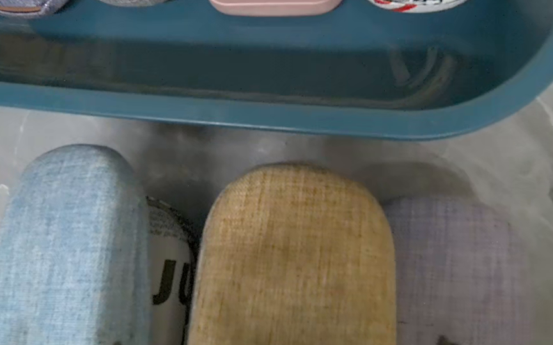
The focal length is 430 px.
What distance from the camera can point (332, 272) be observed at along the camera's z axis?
0.131 m

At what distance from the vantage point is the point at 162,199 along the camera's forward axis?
0.684 feet

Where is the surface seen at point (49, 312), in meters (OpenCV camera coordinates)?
(-0.067, 0.038, 0.130)

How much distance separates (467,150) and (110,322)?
0.153m

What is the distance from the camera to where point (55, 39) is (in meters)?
0.225

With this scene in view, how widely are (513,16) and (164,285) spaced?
16.2 cm

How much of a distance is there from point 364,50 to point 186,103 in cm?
9.8

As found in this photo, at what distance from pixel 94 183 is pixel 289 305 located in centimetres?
7.1

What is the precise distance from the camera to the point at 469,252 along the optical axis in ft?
0.503

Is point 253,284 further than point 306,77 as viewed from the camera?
No

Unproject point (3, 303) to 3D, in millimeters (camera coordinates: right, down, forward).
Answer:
(-86, 38, 138)

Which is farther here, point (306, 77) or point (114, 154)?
point (306, 77)

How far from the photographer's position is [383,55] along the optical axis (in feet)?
0.638

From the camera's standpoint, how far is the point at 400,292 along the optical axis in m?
0.155

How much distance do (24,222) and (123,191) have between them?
35mm

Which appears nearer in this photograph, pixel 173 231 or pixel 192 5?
pixel 173 231

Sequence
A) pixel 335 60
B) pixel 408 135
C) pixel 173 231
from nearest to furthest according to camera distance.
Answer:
pixel 408 135, pixel 173 231, pixel 335 60

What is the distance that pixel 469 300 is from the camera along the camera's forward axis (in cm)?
15.0

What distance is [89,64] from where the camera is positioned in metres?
0.219

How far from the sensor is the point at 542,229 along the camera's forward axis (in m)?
0.181

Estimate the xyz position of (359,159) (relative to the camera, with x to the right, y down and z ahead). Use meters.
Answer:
(0.037, -0.006, 0.196)

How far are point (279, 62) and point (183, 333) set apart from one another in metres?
0.118

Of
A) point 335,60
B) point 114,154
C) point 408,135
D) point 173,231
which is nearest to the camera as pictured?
point 408,135
